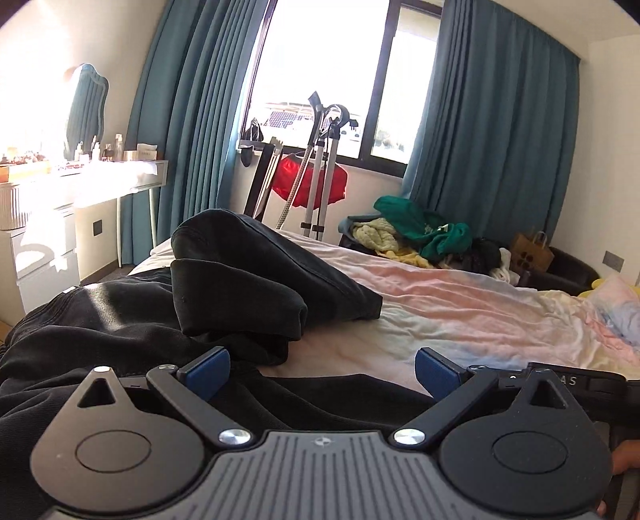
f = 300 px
Tell which is farther away: the desk at (100, 180) or the bed at (459, 303). Use a full sentence.
Of the desk at (100, 180) and the bed at (459, 303), the one farther from the camera is the desk.
In this image, is point (153, 291) over 0.2 m away from the camera? (Y/N)
Y.
Is point (300, 51) nearer to the camera than point (325, 194), or the other way round? Use a full sentence.
In the depth comparison of point (325, 194) and point (300, 51), the closer one is point (325, 194).
whats closer to the camera point (379, 346) or point (501, 334)
Use a full sentence.
From the camera's viewpoint, the closer of point (379, 346) and point (501, 334) is point (379, 346).
So how far away from us is point (576, 241) in this picture? Round it. Tell me briefly.
The depth of point (576, 241) is 1.56 m.
How far away does point (145, 247) sit from the point where this was shot? Round it. Use a full sentence.
The distance between the camera and point (145, 247) comes out to 1.84 m.
Compute the norm of the vector from the bed at (459, 303) to the desk at (100, 180). Round it. Use a full sentence.
distance from the bed at (459, 303) to the desk at (100, 180) is roughly 1.50 m
